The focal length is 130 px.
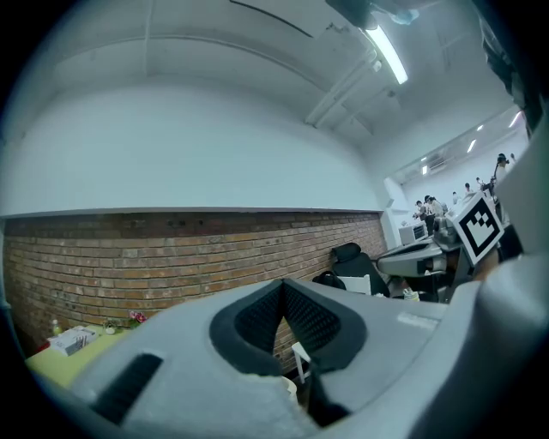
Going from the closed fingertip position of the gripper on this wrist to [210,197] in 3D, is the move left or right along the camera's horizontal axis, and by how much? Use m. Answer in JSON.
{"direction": "left", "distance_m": 0.400}

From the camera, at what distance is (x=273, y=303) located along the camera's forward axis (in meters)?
0.089

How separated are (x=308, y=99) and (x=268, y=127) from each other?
41.56 inches

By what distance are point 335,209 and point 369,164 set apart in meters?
2.142

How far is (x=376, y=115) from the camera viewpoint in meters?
1.875

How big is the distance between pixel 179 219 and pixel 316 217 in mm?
1178

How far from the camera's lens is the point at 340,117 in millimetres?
1863

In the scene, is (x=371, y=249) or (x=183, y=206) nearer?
(x=183, y=206)

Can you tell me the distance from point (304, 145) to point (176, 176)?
1299 millimetres

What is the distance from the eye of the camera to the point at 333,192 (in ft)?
4.413

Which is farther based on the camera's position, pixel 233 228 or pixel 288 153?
pixel 288 153

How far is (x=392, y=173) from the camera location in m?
2.021

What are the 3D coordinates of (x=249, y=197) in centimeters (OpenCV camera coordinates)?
(-18.5, -13.2, 82.8)

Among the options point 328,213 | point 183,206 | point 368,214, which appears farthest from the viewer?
point 368,214

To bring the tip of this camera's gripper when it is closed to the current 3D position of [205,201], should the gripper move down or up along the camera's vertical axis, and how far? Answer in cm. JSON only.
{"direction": "up", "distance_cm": 14.4}

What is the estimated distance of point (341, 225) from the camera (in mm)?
1479

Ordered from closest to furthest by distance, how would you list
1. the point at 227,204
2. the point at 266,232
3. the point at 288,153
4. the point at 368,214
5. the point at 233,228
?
the point at 227,204, the point at 233,228, the point at 266,232, the point at 288,153, the point at 368,214

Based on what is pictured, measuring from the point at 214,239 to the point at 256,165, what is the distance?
2.017 feet

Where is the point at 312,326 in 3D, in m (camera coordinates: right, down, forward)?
(0.022, 0.068, 0.065)

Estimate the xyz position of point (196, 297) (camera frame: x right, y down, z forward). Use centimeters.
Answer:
(-47.6, 47.1, 61.2)

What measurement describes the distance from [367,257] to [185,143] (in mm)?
1876

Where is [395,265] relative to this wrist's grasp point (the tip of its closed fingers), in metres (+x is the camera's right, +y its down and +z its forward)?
(0.164, 0.017, 0.035)

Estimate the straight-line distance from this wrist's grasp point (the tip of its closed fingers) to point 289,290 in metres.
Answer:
0.015

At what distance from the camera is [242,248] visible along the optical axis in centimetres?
84.6

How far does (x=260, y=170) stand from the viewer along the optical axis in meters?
0.941

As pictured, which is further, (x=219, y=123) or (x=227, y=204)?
(x=219, y=123)

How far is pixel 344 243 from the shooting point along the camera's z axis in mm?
1408
